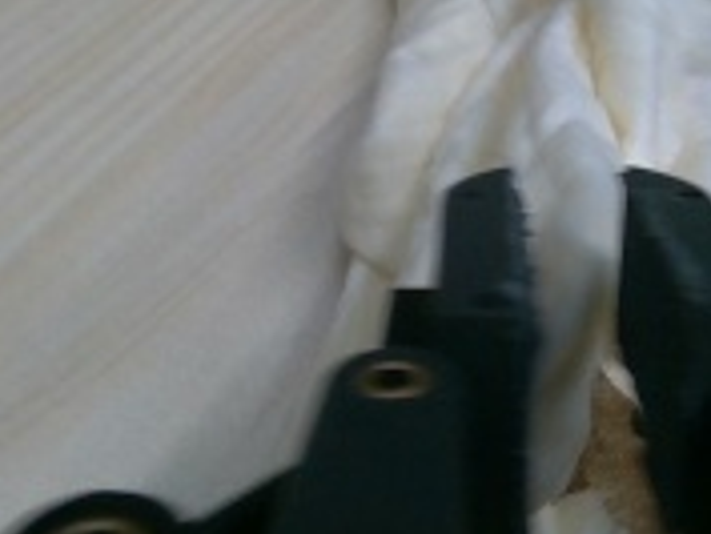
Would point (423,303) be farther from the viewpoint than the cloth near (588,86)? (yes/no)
No
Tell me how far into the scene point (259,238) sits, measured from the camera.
Depth: 18.2 centimetres.
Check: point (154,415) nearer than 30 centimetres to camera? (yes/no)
Yes
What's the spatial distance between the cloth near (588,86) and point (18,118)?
Estimated: 12.5 centimetres.
